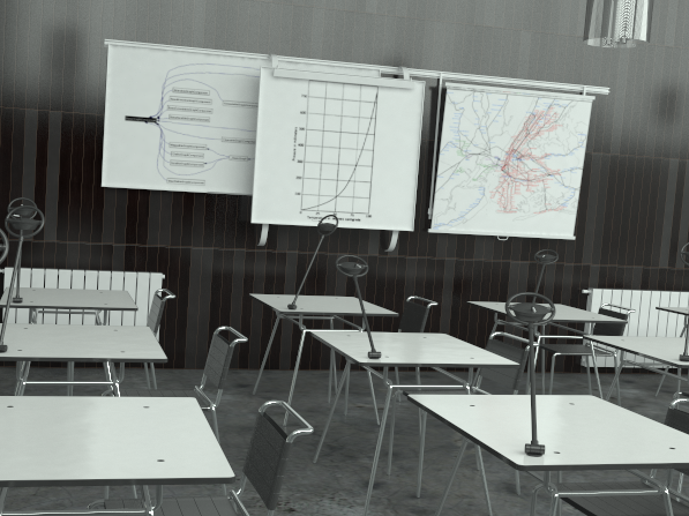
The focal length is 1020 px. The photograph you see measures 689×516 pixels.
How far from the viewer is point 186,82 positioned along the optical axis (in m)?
7.13

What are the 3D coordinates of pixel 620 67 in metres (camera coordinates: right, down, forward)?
(2.16, -1.49, 8.03)

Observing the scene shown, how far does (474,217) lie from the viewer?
771cm

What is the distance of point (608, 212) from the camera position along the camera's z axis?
26.5 ft

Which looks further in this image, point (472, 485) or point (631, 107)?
point (631, 107)

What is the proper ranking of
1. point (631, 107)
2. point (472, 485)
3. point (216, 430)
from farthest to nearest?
point (631, 107)
point (472, 485)
point (216, 430)

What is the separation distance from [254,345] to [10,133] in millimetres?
2226

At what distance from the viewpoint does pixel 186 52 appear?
7.12 metres

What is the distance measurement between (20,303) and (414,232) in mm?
3263

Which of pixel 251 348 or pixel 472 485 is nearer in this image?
pixel 472 485

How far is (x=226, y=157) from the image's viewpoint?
723 cm

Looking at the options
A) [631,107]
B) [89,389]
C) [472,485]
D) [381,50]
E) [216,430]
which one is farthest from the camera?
[631,107]

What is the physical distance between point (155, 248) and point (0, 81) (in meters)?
1.50

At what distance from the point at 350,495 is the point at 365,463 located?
1.84 ft

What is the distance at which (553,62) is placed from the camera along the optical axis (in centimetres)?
788

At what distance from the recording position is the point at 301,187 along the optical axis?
283 inches

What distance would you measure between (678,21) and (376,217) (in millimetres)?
2991

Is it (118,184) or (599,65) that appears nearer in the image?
(118,184)

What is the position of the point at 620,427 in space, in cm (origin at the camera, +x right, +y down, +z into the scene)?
(84, 52, 310)

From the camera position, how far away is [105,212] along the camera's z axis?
708 cm

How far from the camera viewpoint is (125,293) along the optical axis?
6074mm

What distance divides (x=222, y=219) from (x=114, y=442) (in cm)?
478

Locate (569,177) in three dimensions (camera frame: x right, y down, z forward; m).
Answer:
(1.73, -0.62, 7.85)
